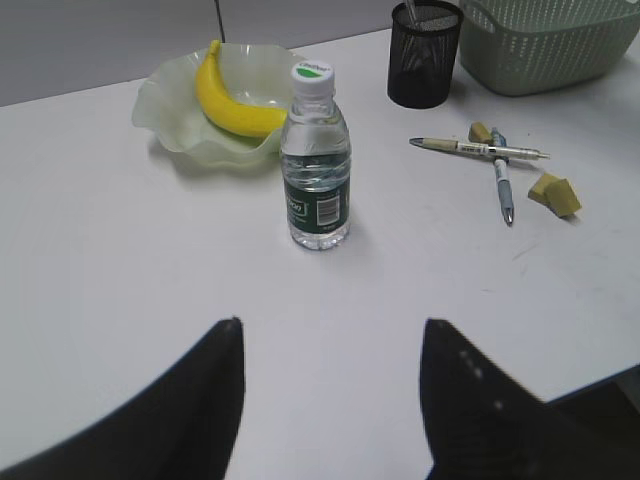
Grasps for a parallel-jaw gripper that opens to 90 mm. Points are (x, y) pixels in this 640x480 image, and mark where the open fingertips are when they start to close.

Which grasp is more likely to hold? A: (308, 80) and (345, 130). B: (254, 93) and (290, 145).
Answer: A

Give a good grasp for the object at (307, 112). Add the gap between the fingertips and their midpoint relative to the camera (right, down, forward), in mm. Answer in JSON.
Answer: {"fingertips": [[276, 115], [351, 111]], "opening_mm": 55, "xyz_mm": [-5, -80, 364]}

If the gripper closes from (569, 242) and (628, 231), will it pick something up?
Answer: No

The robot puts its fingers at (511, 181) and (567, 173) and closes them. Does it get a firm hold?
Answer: No

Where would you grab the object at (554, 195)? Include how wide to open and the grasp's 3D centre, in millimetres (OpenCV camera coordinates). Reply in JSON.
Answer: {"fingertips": [[527, 209], [579, 192]], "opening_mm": 59, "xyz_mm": [224, -20, 475]}

